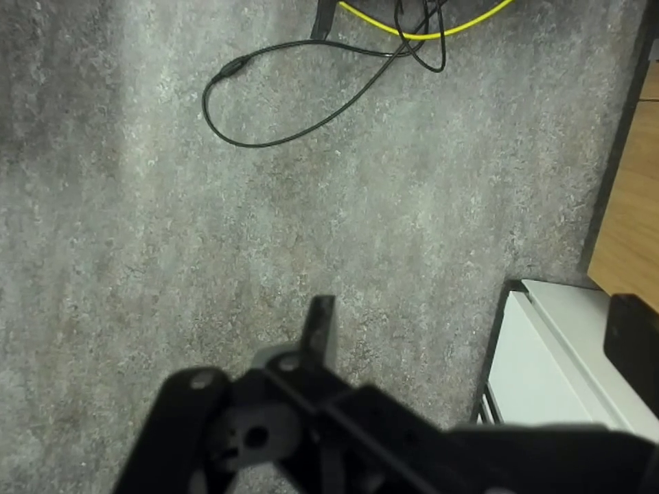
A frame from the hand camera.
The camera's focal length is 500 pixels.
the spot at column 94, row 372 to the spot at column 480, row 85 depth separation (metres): 0.44
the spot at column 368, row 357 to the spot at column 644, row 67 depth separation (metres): 0.39
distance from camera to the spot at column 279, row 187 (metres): 1.49
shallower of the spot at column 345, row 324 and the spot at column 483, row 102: spot at column 483, row 102
